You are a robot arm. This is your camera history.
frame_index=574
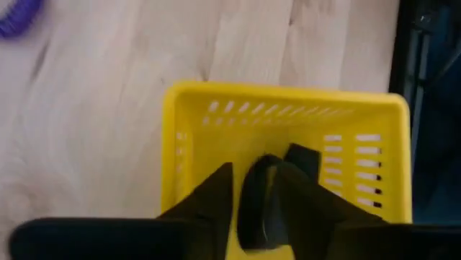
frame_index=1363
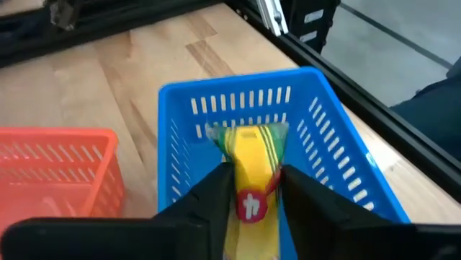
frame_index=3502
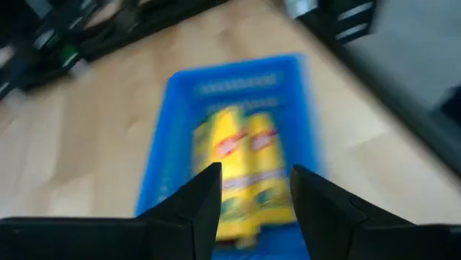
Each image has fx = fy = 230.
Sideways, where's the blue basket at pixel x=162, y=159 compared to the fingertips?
Left: 6.6 cm.
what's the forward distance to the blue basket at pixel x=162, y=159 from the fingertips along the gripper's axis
7.0 cm.
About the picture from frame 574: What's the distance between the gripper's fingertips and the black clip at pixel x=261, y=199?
1.9 cm.
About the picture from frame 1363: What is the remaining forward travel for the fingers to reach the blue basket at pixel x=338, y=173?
2.9 cm.
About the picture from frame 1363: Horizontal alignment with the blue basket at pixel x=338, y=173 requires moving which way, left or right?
Right.
